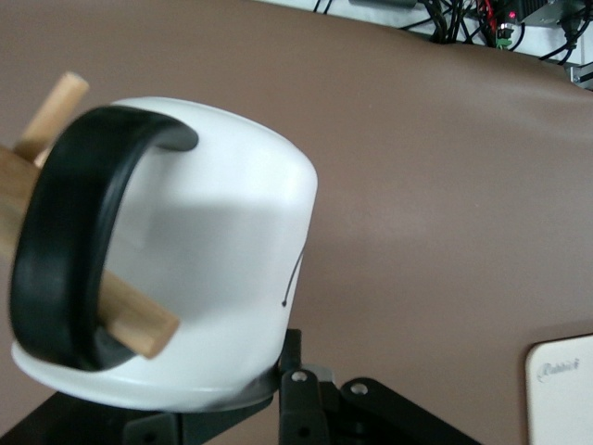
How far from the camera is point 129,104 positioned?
0.338 feet

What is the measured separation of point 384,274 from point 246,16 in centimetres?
36.5

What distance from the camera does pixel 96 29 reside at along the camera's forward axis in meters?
0.380

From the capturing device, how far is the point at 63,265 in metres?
0.066

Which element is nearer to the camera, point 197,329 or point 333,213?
point 197,329

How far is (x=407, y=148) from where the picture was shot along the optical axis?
1.611 feet

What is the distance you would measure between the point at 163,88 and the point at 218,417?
0.391m

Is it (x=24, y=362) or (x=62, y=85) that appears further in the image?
(x=62, y=85)

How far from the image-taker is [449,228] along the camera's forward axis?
0.508 m

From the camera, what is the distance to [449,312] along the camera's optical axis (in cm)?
50.2

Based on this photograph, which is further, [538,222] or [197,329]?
[538,222]

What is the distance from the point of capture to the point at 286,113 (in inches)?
17.35

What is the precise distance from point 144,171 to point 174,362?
0.175 ft

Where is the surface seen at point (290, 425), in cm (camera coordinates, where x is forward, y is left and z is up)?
(8.8, 0.2, -4.9)

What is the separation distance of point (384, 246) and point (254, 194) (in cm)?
38.8

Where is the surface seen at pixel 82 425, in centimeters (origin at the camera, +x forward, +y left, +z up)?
(9.2, 5.6, -5.2)

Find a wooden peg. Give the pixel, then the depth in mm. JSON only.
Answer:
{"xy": [138, 320], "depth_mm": 82}

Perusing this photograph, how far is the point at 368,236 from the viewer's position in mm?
468
